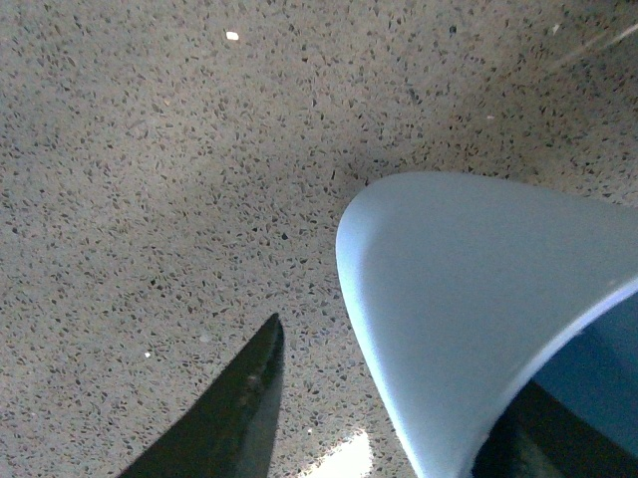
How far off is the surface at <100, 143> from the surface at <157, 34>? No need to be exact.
0.05 meters
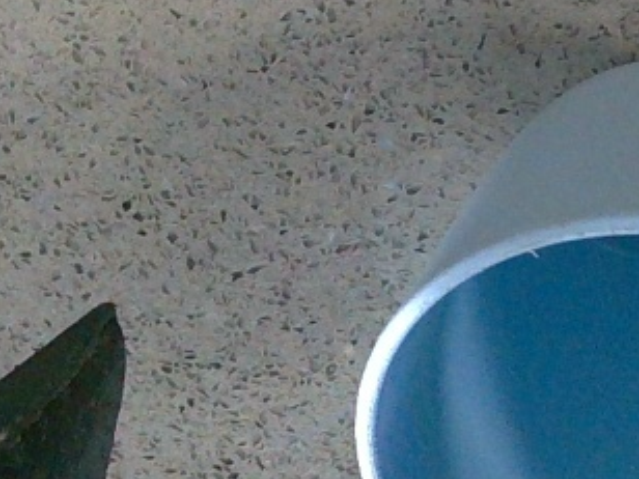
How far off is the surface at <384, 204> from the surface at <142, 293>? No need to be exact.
0.06 meters
